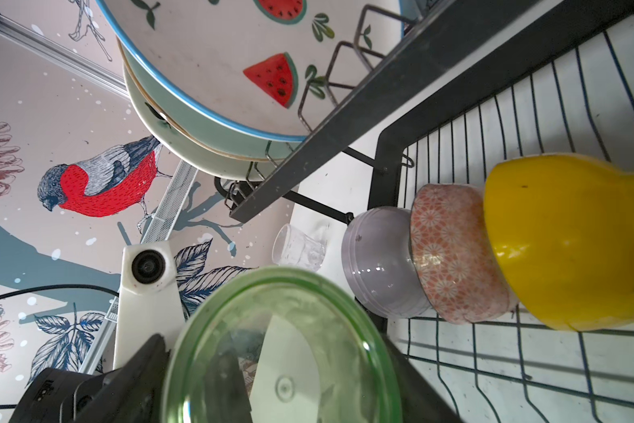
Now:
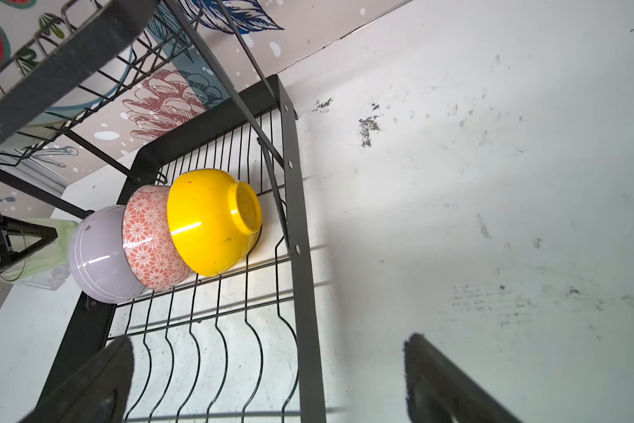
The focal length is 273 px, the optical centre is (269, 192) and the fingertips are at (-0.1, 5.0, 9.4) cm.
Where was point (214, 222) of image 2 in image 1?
[602, 258]
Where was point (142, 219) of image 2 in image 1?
[438, 238]
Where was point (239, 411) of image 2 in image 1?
out of view
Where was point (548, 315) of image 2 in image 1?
out of view
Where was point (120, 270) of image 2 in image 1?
[397, 286]
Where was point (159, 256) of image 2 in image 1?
[471, 290]
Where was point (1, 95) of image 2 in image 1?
[309, 133]
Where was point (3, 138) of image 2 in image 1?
[305, 176]
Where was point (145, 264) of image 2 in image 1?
[449, 298]
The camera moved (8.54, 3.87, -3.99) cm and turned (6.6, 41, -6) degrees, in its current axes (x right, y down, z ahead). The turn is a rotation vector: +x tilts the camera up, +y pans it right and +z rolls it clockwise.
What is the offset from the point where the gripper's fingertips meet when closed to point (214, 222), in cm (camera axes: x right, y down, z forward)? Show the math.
In image 1: (602, 258)
Lens distortion: small
Without the rotation = (602, 258) rotated by (-6.6, -41, 6) degrees = (313, 278)
Disparity in x = 313 − 214 = 99 px
Pixels from centre = 313 − 269 = 44 px
Depth = (focal length × move right − pixels from centre × move ahead) / disparity = (273 × 8.54 − 44 × (-3.99)) / 99 = (2331.42 − (-175.56)) / 99 = 2506.98 / 99 = 25.3 cm
Right of the camera ≈ -5.1 cm
Down from the camera ≈ 2.6 cm
From the fingertips = (right, down, depth) − fingertips = (-5.1, 2.6, 25.3) − (-0.1, 5.0, 9.4) = (-5.0, -2.4, 15.9) cm
Is that point where the fingertips would close? no
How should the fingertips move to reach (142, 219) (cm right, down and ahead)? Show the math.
In image 1: (438, 238)
Lens distortion: small
Without the rotation = (438, 238) rotated by (-6.6, -41, 6) degrees = (219, 269)
Disparity in x = 219 − 142 = 77 px
Pixels from centre = 219 − 269 = -50 px
Depth = (focal length × move right − pixels from centre × move ahead) / disparity = (273 × 8.54 − (-50) × (-3.99)) / 77 = (2331.42 − 199.5) / 77 = 2131.92 / 77 = 27.7 cm
Right of the camera = (x − centre x) × depth / focal length = (142 − 269) × 27.7 / 273 = -12.9 cm
Down from the camera = (y − centre y) × depth / focal length = (219 − 192) × 27.7 / 273 = 2.7 cm
From the fingertips = (right, down, depth) − fingertips = (-12.9, 2.7, 27.7) − (-0.1, 5.0, 9.4) = (-12.8, -2.3, 18.3) cm
Is that point where the fingertips would close? no
